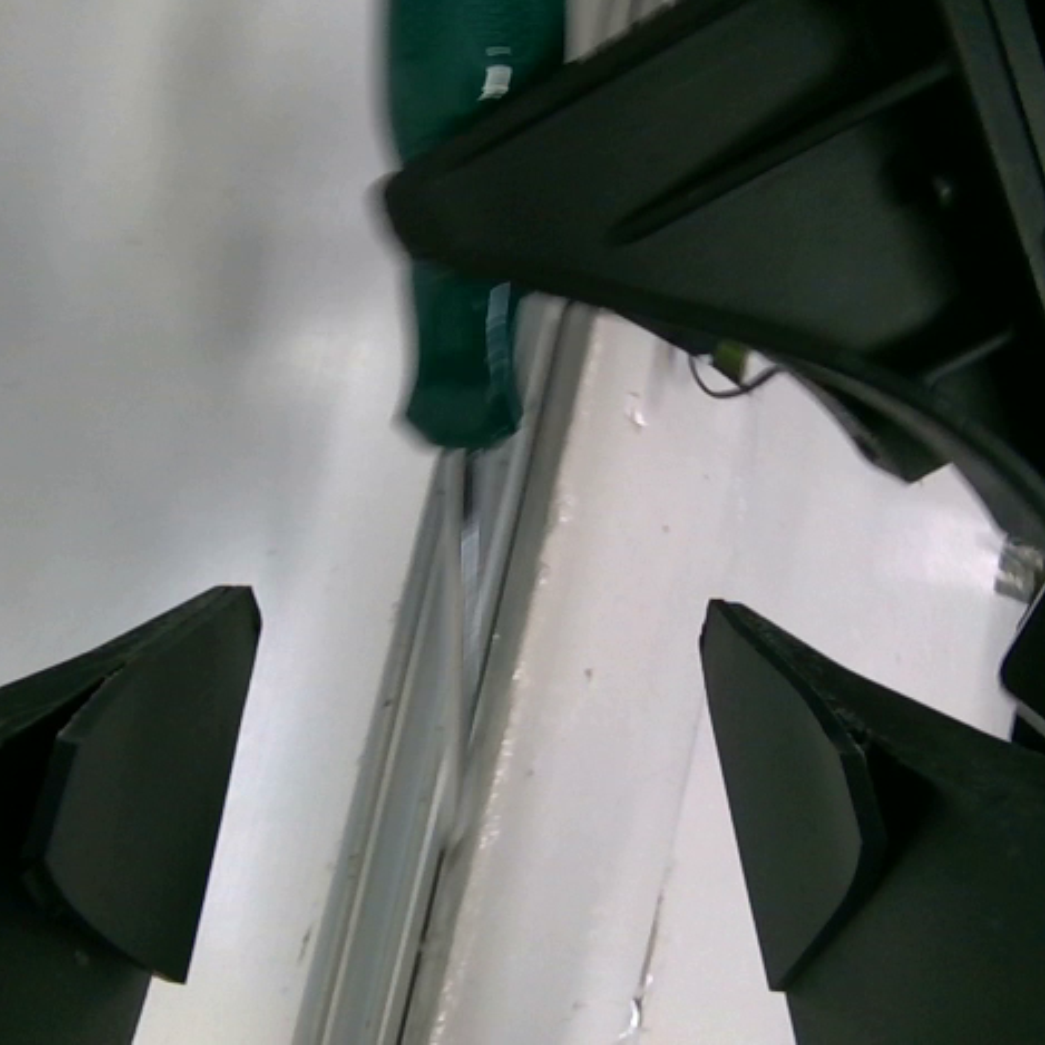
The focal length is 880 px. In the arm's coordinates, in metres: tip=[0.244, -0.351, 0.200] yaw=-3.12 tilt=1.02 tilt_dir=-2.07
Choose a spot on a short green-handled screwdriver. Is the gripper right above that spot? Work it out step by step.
Short green-handled screwdriver: at (471, 36)
Where the gripper would land: (150, 543)
Offset right in the picture ≈ -0.013 m (measured parallel to the ground, though from here the point appears right of the landing spot)
Offset up in the picture ≈ 0.086 m
Picture right, in the arm's axes = (cos(yaw), sin(yaw)) = (cos(-3.12), sin(-3.12)) = (-1.000, -0.022)
Picture up, in the arm's axes = (-sin(yaw), cos(yaw)) = (0.022, -1.000)
Move = offset right * picture right + offset up * picture up = -0.013 * (-1.000, -0.022) + 0.086 * (0.022, -1.000) = (0.015, -0.086) m
New position = tip + move = (0.244, -0.351) + (0.015, -0.086) = (0.259, -0.437) m
Length of the move = sqrt(0.015^2 + (-0.086)^2) = 0.087 m
Lined up (within 0.02 m)? 0.087 >= 0.02, so no
